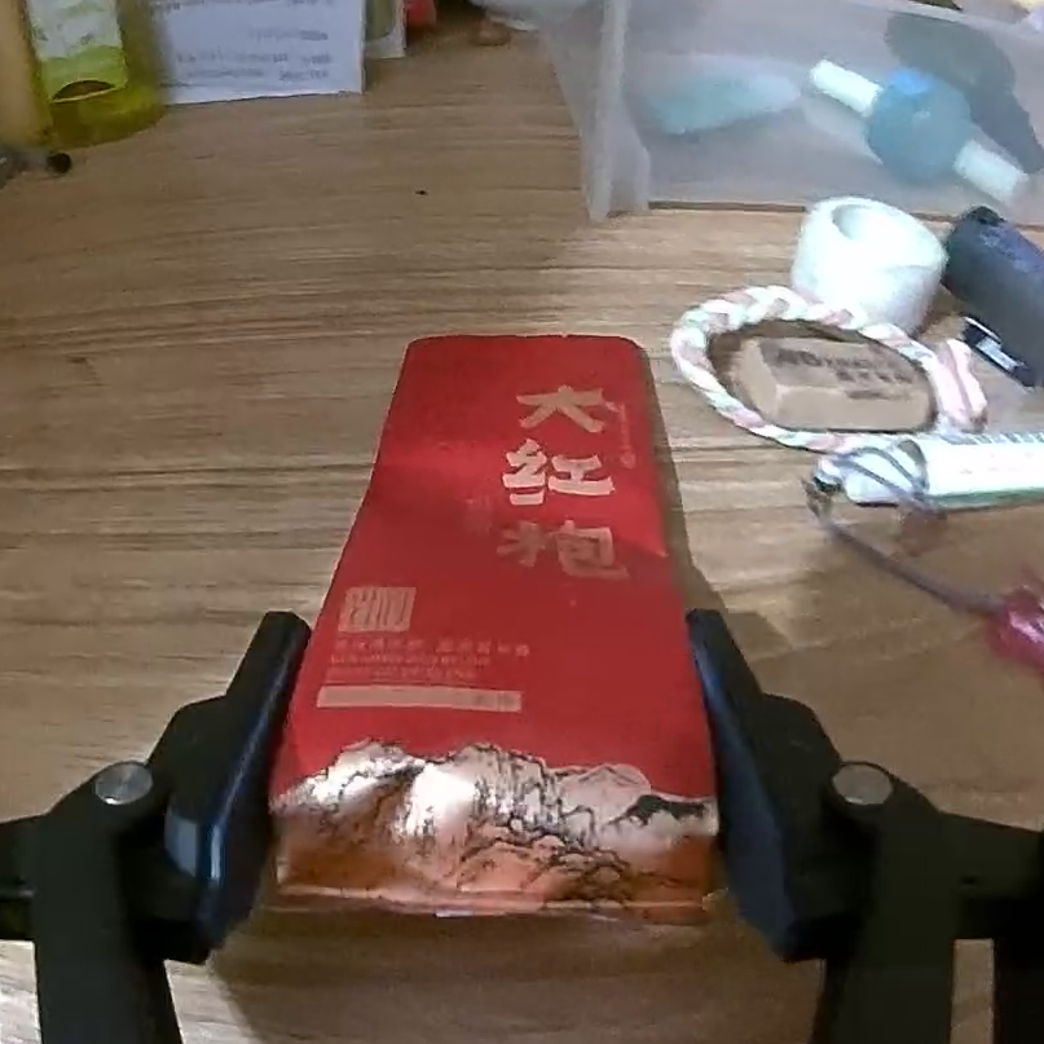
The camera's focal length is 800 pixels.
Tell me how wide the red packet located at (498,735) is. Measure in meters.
0.052
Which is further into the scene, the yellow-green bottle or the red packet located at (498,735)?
yellow-green bottle
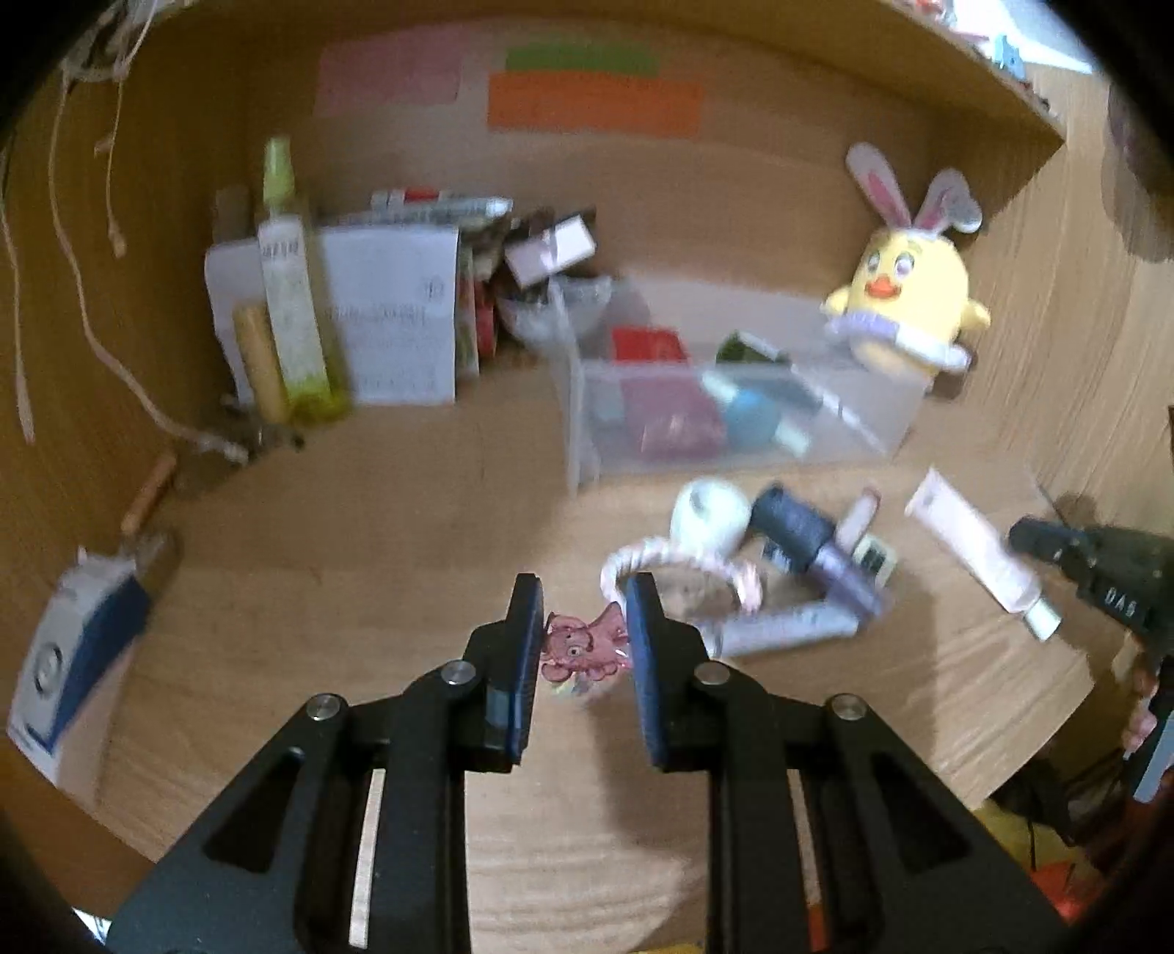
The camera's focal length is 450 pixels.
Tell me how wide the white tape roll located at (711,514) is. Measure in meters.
0.038
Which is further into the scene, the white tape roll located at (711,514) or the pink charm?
white tape roll
